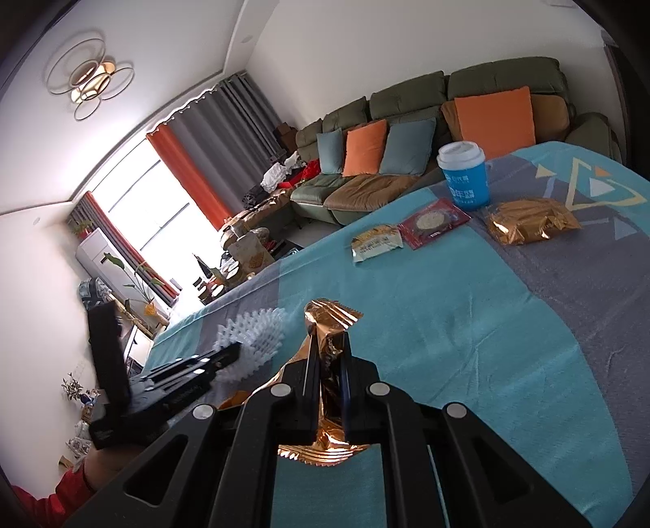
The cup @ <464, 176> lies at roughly 0.8 feet from the camera.
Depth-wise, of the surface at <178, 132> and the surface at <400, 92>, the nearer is the surface at <400, 92>.
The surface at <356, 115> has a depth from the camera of 5.6 feet.
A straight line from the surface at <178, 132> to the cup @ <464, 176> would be 13.1 feet long.
